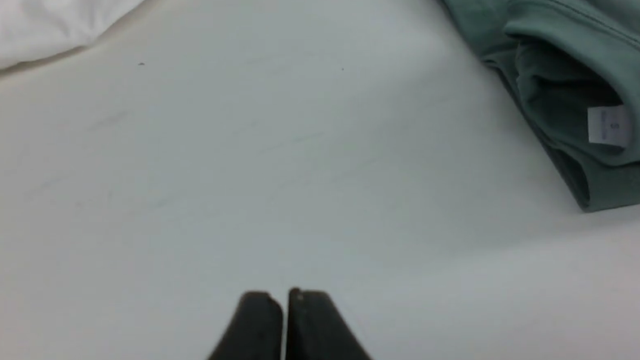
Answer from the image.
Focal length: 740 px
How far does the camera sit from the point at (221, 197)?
31.7 cm.

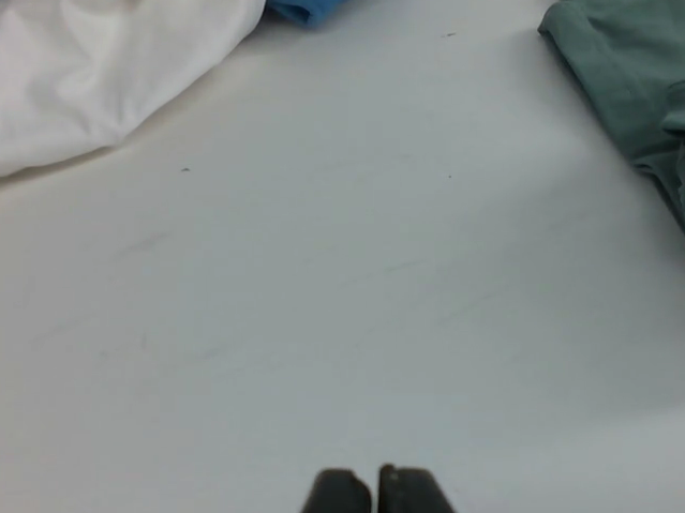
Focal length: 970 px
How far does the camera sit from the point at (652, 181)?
34.7 cm.

